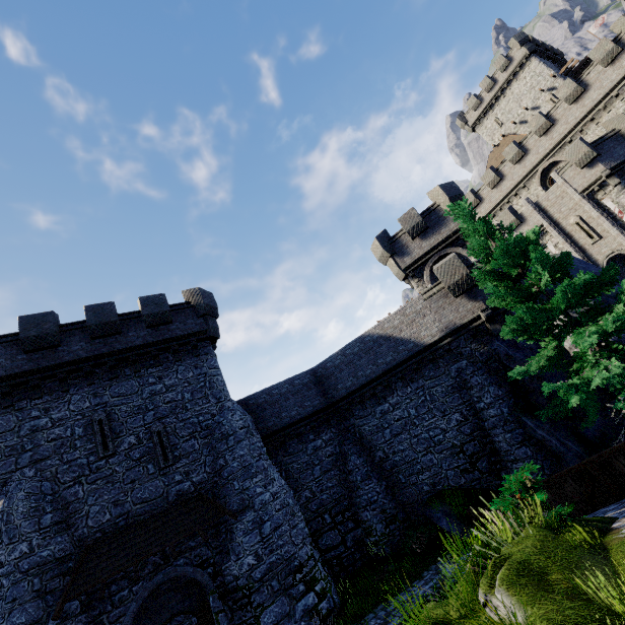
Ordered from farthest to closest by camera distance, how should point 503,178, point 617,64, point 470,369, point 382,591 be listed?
point 503,178, point 617,64, point 470,369, point 382,591

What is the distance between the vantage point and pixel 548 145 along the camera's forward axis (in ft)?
99.7

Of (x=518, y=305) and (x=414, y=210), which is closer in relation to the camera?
(x=518, y=305)

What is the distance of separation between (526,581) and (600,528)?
256 centimetres

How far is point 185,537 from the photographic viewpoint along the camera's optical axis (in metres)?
13.2

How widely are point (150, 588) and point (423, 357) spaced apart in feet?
51.1

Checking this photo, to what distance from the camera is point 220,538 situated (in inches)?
564

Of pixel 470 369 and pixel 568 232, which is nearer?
pixel 470 369

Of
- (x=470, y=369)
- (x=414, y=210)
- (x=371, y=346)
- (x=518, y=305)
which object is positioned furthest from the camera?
(x=414, y=210)

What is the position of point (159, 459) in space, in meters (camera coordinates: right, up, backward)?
(-6.99, -6.73, -15.03)

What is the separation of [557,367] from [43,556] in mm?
19304

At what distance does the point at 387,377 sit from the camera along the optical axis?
18509mm

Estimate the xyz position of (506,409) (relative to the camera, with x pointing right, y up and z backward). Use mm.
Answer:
(8874, -4415, -14720)

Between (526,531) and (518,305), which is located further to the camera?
(518,305)

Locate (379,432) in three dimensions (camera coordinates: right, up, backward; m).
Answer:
(3.95, -6.99, -18.88)

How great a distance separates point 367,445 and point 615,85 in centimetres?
3441

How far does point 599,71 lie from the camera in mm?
26492

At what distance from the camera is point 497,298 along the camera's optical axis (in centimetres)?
1174

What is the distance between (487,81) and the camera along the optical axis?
144 ft

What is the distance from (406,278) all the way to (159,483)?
1902 cm

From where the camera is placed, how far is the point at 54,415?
14633 millimetres

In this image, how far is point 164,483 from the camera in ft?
48.2

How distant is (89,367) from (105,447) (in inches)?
153
